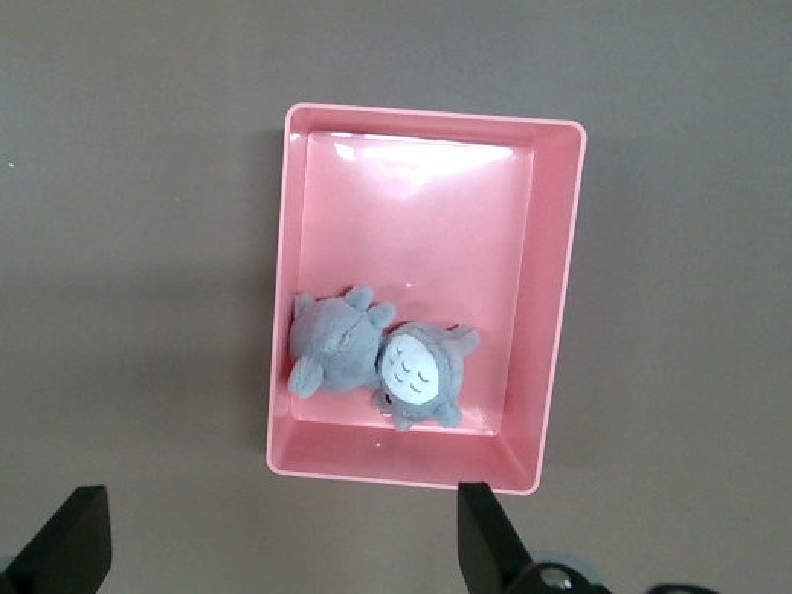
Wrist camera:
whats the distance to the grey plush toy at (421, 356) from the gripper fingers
39 cm

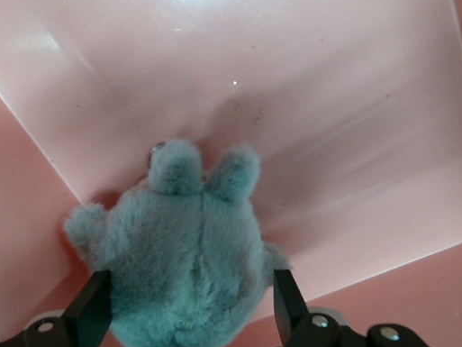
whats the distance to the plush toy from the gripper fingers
3 cm

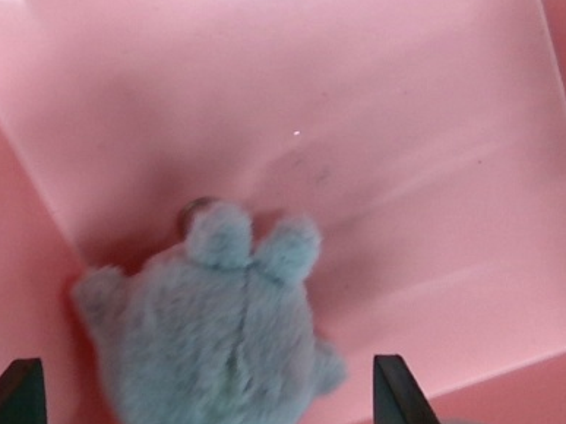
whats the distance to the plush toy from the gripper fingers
4 cm

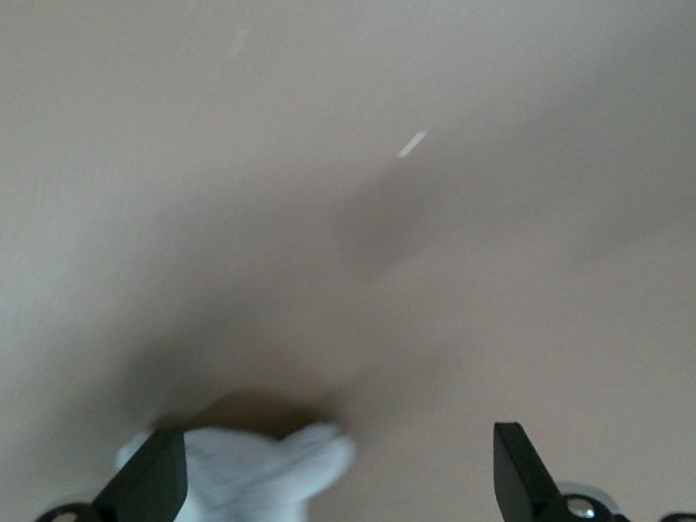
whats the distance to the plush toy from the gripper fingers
12 cm

